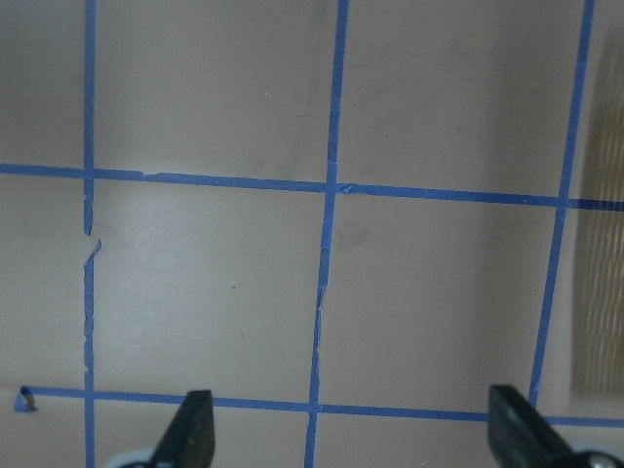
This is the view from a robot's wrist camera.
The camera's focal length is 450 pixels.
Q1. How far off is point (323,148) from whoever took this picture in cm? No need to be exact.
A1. about 46 cm

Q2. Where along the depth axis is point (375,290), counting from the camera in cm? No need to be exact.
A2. about 48 cm

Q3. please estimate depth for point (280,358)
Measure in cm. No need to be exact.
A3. about 49 cm

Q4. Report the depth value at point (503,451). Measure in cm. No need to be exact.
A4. about 13 cm

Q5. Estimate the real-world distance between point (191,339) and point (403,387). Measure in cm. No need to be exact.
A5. about 24 cm

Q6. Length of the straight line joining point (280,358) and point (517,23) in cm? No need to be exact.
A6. about 42 cm

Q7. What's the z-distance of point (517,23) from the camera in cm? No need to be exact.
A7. about 44 cm

